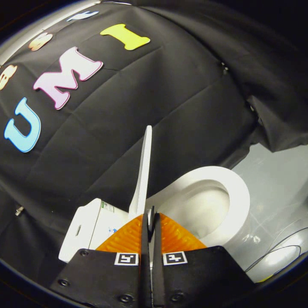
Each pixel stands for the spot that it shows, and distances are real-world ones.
distance between pixel (x=199, y=84) and pixel (x=51, y=110): 0.816 m
the white seat at (x=237, y=201) distance to camera: 0.320 m
pixel (x=54, y=212) depth (from camera): 0.763 m
pixel (x=51, y=110) distance from viewpoint: 0.563 m
3D distance between pixel (x=53, y=130) and the white seat at (x=237, y=201): 0.876 m
pixel (x=48, y=85) distance from lens: 0.500 m
farthest of pixel (x=53, y=130) and pixel (x=50, y=212): pixel (x=50, y=212)
